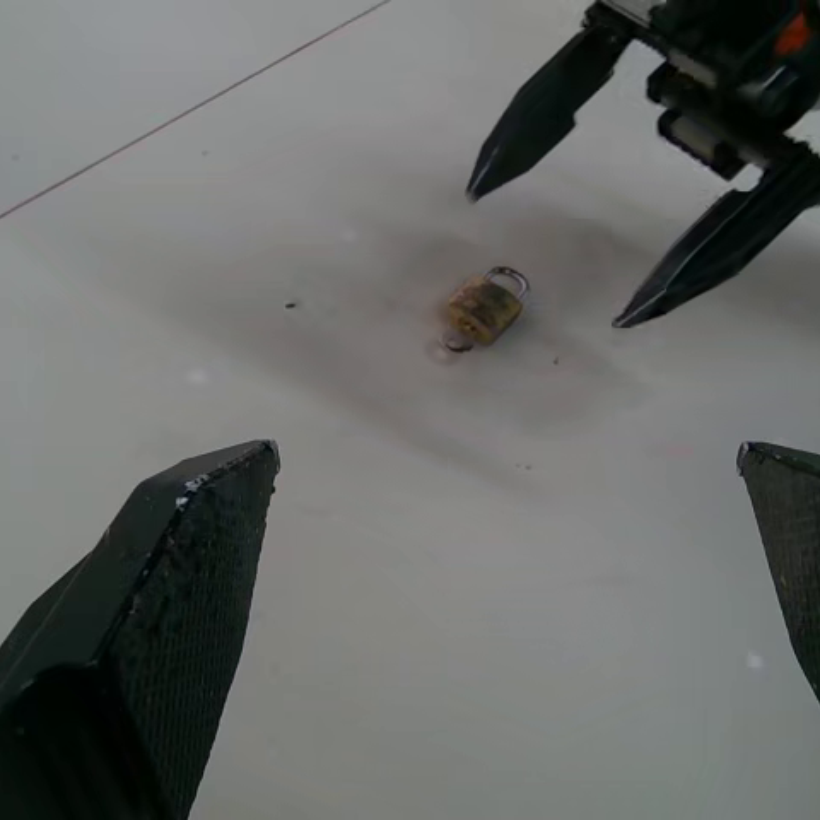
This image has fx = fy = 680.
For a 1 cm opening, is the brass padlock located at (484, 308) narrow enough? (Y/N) N
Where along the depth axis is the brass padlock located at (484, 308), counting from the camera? Close to 9.7 in.
